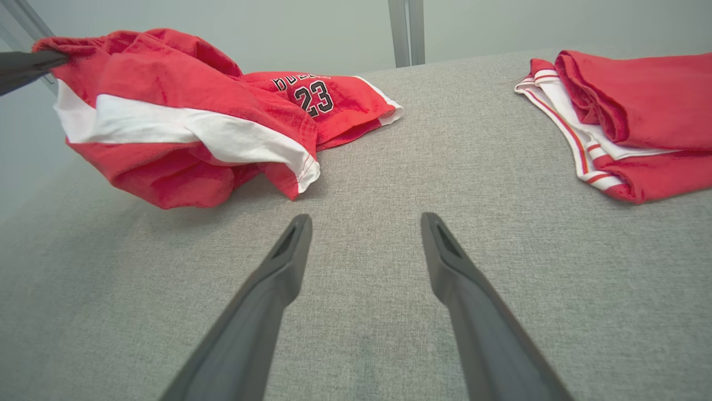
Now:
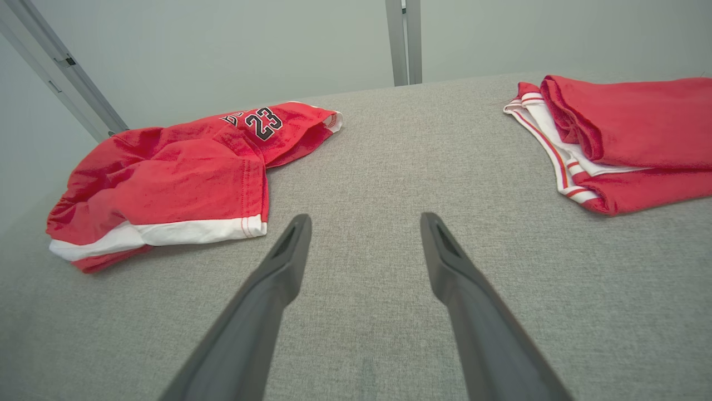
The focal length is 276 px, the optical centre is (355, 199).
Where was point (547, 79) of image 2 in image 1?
[563, 54]
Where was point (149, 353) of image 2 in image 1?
[138, 356]
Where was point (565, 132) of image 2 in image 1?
[584, 112]
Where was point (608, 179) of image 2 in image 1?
[634, 162]
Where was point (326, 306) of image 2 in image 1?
[324, 306]
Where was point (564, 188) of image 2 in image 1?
[584, 174]
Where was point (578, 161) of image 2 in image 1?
[600, 144]
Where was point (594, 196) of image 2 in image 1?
[618, 182]
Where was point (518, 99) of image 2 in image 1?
[531, 77]
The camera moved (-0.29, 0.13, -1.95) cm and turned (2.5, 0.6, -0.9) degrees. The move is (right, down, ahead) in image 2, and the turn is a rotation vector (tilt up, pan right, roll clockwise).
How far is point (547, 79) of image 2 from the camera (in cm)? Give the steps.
In image 1: (563, 54)
Lens distortion: small
With the camera's turn undone = (563, 54) rotated by (-2.5, -0.6, 0.9) degrees = (556, 73)
Disparity in x = 556 - 547 = 9 px, too small to triangulate
Depth ≈ 29.8 cm
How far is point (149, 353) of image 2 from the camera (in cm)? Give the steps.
In image 1: (138, 356)
Lens distortion: too large to triangulate
Depth ≈ 21.1 cm
